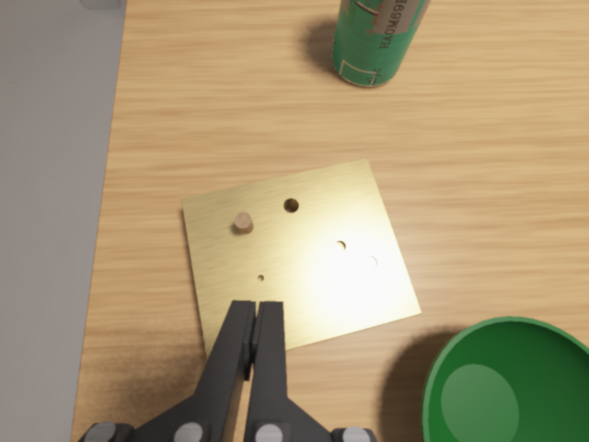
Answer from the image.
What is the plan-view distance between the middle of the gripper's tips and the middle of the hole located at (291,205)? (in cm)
about 7.9 cm
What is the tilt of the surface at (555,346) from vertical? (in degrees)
about 25°
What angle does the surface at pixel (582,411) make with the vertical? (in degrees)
about 32°
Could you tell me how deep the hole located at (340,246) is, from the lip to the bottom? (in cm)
about 0.7 cm
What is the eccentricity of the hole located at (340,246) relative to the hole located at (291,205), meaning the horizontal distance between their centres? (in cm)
about 4.6 cm
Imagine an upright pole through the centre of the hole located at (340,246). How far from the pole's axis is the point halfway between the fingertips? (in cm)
about 6.8 cm
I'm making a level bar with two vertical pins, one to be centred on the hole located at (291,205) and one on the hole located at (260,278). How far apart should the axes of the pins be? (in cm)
about 5.7 cm
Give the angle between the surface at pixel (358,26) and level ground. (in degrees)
about 90°
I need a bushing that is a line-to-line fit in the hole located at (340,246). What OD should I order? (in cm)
about 0.9 cm
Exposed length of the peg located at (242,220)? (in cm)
about 1.7 cm
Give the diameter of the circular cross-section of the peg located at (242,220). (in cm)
about 1.1 cm
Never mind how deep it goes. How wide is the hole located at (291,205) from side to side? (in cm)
about 1.2 cm
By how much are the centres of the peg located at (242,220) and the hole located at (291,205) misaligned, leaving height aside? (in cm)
about 3.7 cm
